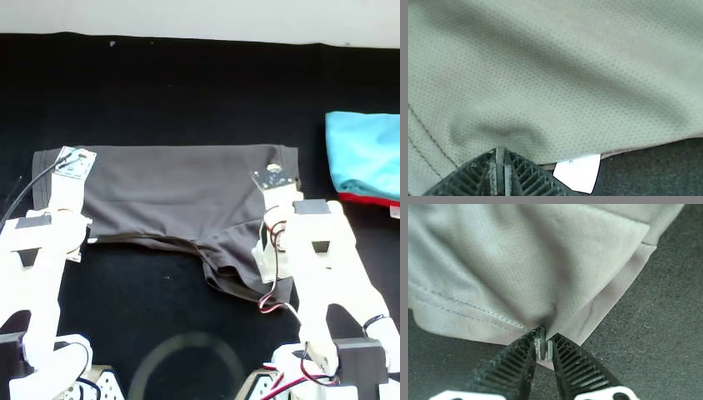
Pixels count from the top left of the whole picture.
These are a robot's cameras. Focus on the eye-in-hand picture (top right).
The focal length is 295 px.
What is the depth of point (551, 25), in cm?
14.4
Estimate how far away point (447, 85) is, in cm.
14.9
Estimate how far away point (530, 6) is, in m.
0.147
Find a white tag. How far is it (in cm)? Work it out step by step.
Position in the image: (579, 173)
Edges: (555, 166), (596, 174)
Size in the image = √((596 - 555)² + (174 - 166)²) = 42 px
Physical size ≈ 2.3 cm
Depth = focal length × physical size / size in the image = 295 × 2.3 / 42 = 16.2 cm
